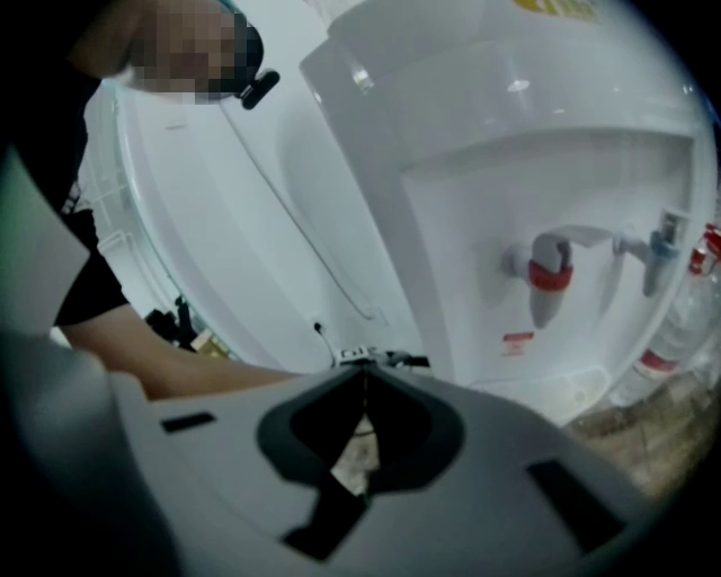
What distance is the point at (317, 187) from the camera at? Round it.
The point at (317, 187) is at a depth of 0.37 m.
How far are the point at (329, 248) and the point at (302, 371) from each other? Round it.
The direct distance between the point at (329, 248) and the point at (302, 371) works out to 0.56 m.
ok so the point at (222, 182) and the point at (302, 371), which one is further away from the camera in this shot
Between the point at (222, 182) and the point at (302, 371), the greater distance from the camera belongs to the point at (302, 371).
